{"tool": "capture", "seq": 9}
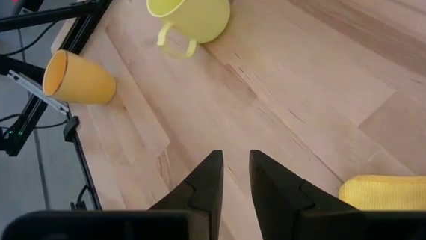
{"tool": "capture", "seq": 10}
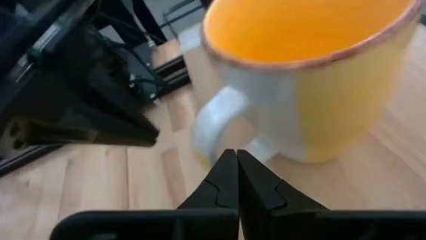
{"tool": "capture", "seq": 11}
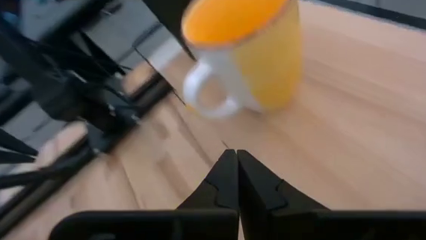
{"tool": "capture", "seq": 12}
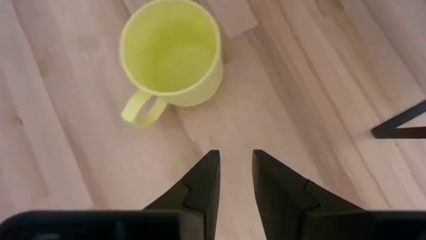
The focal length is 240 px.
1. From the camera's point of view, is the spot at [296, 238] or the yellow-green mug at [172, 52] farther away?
the yellow-green mug at [172, 52]
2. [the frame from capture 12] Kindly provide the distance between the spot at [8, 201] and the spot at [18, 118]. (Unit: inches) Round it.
approx. 4 inches
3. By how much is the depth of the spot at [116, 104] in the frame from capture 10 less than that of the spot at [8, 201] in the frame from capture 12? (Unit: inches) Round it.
6 inches
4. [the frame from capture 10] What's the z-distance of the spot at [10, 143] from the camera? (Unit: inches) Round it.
approx. 4 inches
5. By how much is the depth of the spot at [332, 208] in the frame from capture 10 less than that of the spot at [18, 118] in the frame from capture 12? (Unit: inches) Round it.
6 inches
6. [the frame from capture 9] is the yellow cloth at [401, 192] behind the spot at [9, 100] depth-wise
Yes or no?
no
